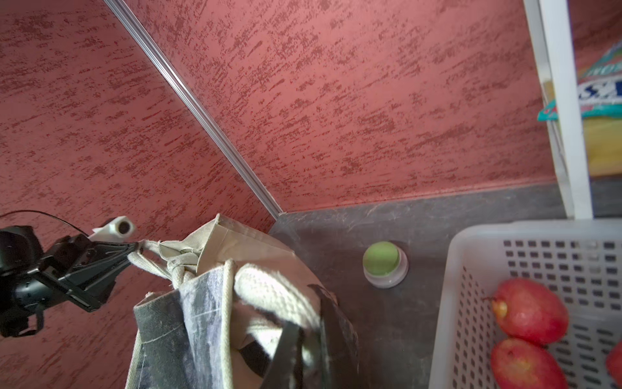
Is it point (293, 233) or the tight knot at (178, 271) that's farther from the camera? point (293, 233)
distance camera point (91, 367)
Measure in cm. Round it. 52 centimetres
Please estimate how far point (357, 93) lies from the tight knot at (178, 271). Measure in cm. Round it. 44 centimetres
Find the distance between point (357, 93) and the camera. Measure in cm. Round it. 47 centimetres
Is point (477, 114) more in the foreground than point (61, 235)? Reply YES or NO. YES
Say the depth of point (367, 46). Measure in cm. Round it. 40 centimetres
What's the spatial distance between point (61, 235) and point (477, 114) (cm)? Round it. 92 centimetres
